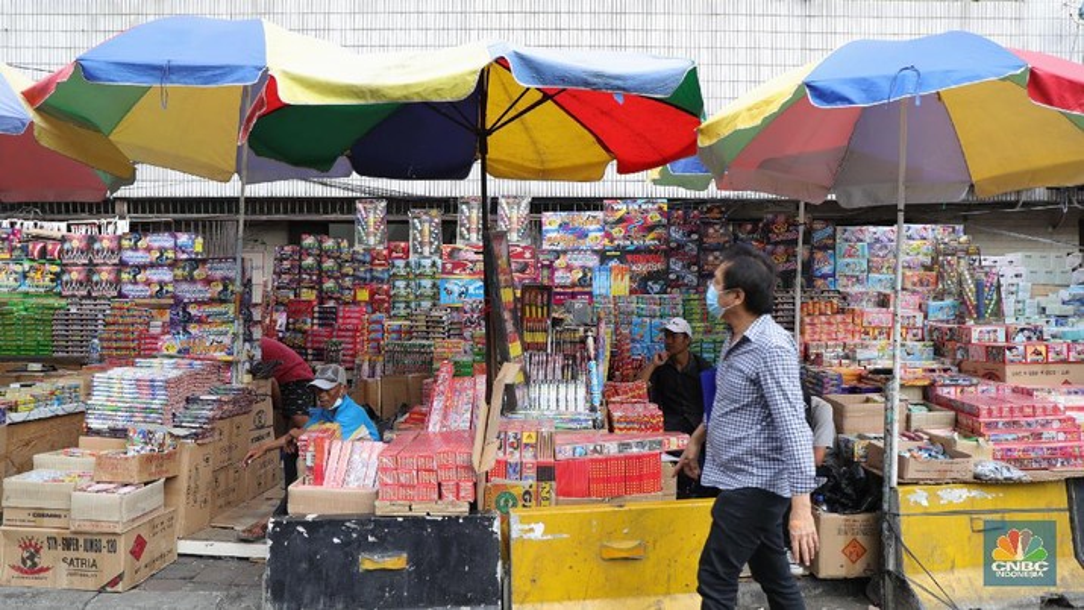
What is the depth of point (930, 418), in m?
4.98
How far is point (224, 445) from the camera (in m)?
5.44
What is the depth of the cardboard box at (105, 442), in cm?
516.0
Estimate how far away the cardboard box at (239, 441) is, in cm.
568.2
